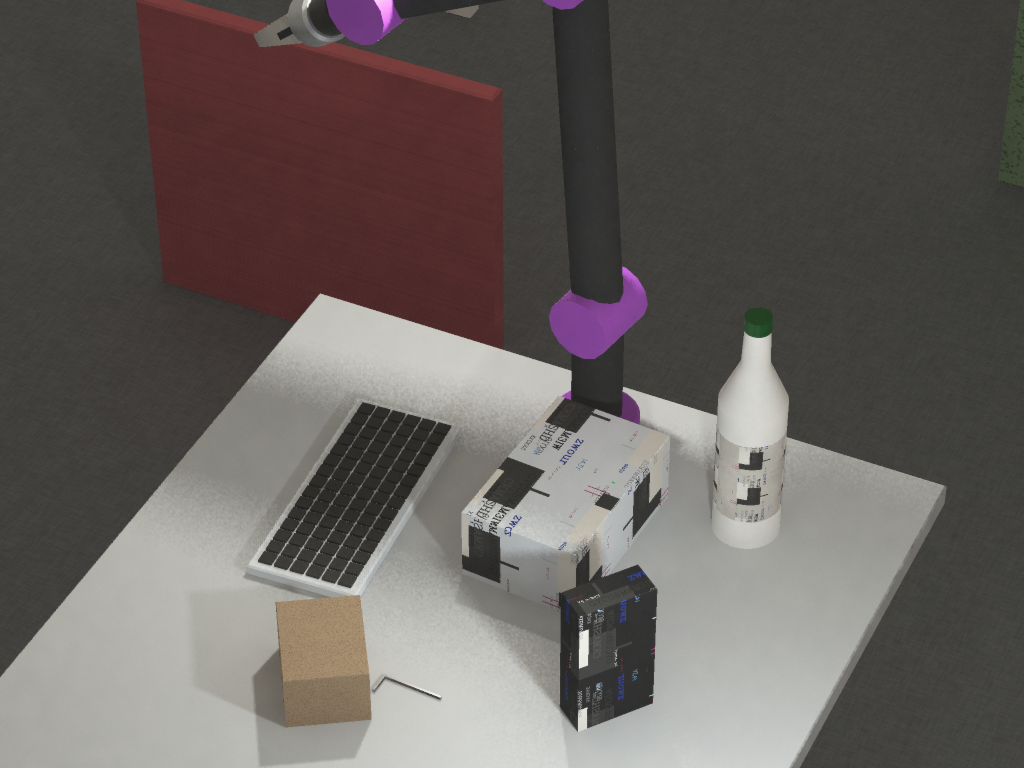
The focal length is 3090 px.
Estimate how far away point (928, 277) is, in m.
5.186
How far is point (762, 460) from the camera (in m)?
3.322
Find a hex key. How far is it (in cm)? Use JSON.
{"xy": [405, 684], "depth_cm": 324.7}
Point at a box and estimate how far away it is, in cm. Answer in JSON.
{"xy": [565, 503], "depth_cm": 332.5}
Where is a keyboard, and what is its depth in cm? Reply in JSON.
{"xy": [355, 500], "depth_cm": 344.3}
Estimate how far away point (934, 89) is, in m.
5.596
